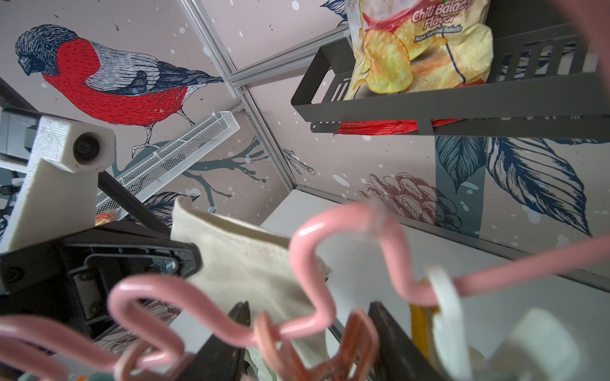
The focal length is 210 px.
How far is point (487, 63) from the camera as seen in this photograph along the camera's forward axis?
7.87 inches

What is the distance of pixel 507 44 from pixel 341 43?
0.687 ft

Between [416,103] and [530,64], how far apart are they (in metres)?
0.111

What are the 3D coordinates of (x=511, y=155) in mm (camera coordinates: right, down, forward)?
(340, -51, 354)

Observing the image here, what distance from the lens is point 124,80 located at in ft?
1.720

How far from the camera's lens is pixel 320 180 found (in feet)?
2.556

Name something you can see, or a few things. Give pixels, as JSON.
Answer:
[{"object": "coral peg", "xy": [323, 312]}]

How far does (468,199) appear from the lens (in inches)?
17.57

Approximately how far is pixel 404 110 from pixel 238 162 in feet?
2.069

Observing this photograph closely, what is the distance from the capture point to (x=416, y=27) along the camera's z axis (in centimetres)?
20.1

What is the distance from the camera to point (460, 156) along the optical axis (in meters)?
0.409

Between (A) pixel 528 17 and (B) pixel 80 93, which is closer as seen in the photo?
(A) pixel 528 17

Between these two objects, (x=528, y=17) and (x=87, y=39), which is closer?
(x=528, y=17)

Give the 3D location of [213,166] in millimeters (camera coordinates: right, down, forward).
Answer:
(-304, -68, 702)

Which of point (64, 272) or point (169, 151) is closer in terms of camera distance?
point (64, 272)

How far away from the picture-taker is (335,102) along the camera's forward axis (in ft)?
0.912

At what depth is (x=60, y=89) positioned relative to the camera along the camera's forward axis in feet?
1.515

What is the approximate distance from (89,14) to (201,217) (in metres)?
0.651
